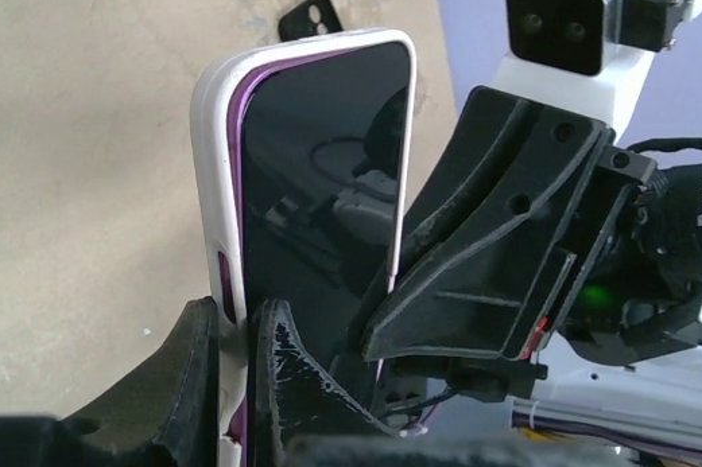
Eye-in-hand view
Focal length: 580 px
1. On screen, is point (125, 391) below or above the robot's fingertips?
Below.
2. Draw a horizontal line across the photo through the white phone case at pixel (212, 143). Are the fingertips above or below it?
Below.
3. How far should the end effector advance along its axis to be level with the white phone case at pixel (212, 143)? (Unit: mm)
9 millimetres.
